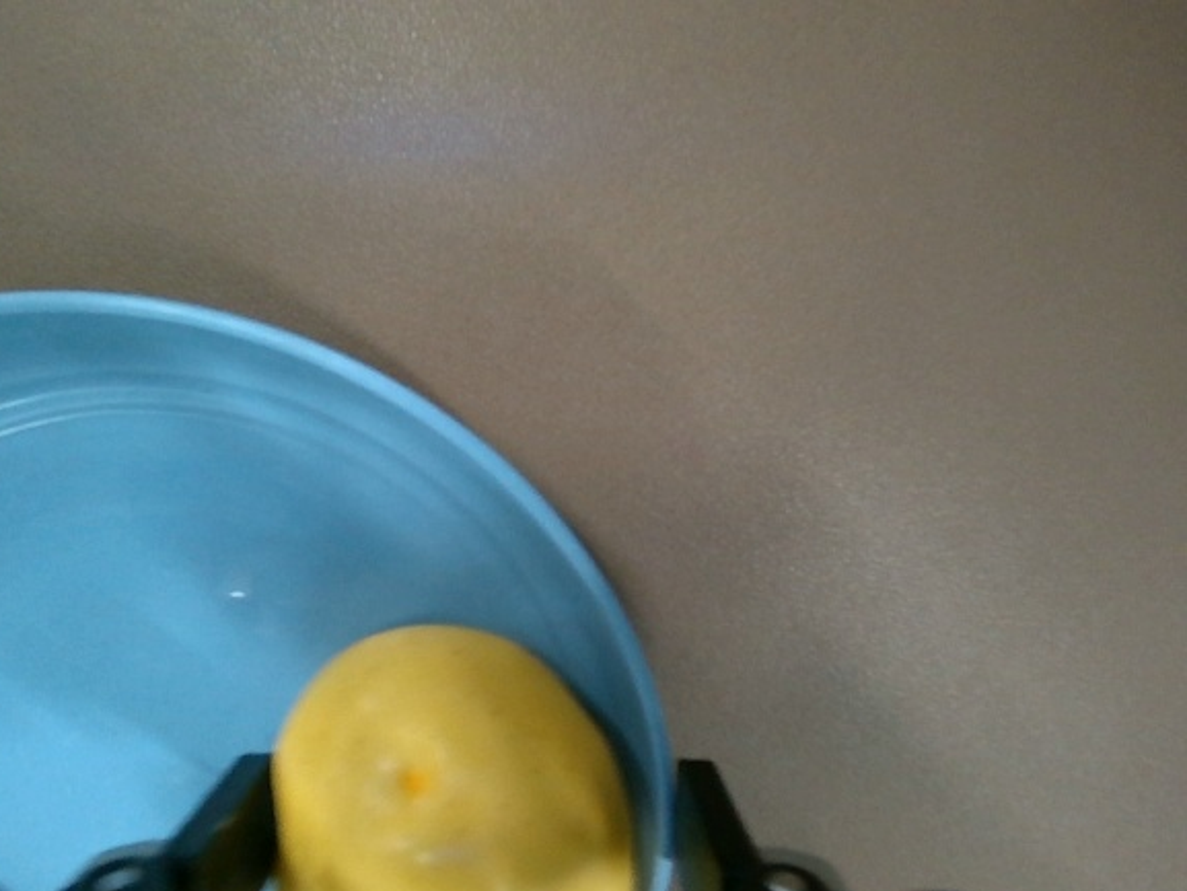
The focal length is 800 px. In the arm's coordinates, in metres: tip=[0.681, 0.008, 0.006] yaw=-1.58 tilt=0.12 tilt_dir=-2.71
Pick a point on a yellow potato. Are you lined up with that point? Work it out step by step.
Yellow potato: at (457, 834)
Where the gripper would land: (481, 786)
Gap right in the picture ≈ -0.003 m
Gap up in the picture ≈ 0.020 m (measured parallel to the ground, though from here the point appears below the landing spot)
Picture right, in the arm's axes = (cos(yaw), sin(yaw)) = (cos(-1.58), sin(-1.58)) = (-0.009, -1.000)
Picture up, in the arm's axes = (-sin(yaw), cos(yaw)) = (1.000, -0.009)
Move = gap right × picture right + gap up × picture up = -0.003 × (-0.009, -1.000) + 0.020 × (1.000, -0.009) = (0.020, 0.003) m
New position = tip + move = (0.681, 0.008) + (0.020, 0.003) = (0.701, 0.011) m
Distance to move = √(0.020² + 0.003²) = 0.02022 m
Lined up (within 0.02 m)? 0.02022 ≥ 0.02, so no
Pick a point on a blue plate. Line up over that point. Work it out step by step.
Blue plate: at (147, 505)
Where the gripper would land: (481, 786)
Gap right in the picture ≈ -0.063 m
Gap up in the picture ≈ 0.060 m
Picture right, in the arm's axes = (cos(yaw), sin(yaw)) = (cos(-1.58), sin(-1.58)) = (-0.009, -1.000)
Picture up, in the arm's axes = (-sin(yaw), cos(yaw)) = (1.000, -0.009)
Move = gap right × picture right + gap up × picture up = -0.063 × (-0.009, -1.000) + 0.060 × (1.000, -0.009) = (0.061, 0.062) m
New position = tip + move = (0.681, 0.008) + (0.061, 0.062) = (0.742, 0.070) m
Distance to move = √(0.061² + 0.062²) = 0.087 m
Lined up to begin with (within 0.02 m)? 0.087 ≥ 0.02, so no
